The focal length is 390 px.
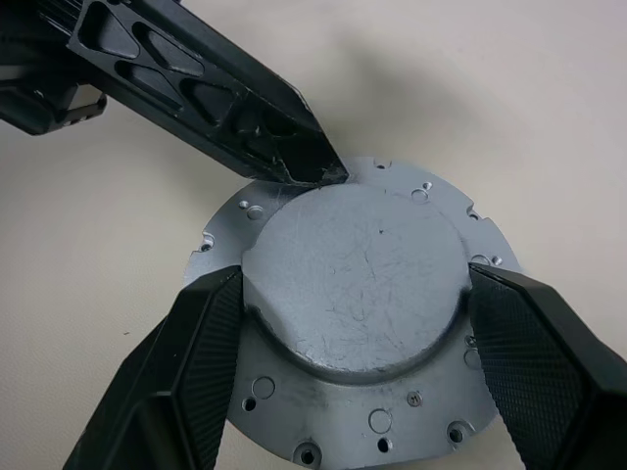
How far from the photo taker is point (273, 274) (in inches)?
3.83

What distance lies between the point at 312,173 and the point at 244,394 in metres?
0.060

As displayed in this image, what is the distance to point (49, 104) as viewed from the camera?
9.1 cm

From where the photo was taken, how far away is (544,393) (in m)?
0.065

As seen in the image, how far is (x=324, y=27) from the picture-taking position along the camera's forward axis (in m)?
0.212

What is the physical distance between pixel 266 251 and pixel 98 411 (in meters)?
0.053

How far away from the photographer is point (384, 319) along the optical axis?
9.0cm

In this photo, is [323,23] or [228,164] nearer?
[228,164]

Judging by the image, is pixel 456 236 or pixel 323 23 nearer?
pixel 456 236

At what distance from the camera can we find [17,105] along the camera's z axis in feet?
0.286

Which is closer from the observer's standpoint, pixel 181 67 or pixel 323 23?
pixel 181 67

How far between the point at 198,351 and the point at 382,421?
4.4cm

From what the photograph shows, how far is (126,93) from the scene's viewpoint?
0.303ft

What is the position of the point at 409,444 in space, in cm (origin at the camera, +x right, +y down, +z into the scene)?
(2.1, 4.4, 8.0)

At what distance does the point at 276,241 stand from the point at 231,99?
3.7cm

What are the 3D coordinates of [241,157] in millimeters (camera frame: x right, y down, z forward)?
(-18, -21, 102)

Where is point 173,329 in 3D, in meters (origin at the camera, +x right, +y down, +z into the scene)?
(-0.024, 0.016, 0.068)

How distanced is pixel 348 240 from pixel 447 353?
0.036 metres

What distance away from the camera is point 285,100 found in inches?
3.80

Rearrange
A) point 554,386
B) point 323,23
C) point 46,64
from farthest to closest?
point 323,23 → point 46,64 → point 554,386

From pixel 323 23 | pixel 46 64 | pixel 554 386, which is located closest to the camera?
pixel 554 386

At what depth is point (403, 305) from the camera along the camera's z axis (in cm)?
9.2

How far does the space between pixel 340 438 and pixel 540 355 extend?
43mm
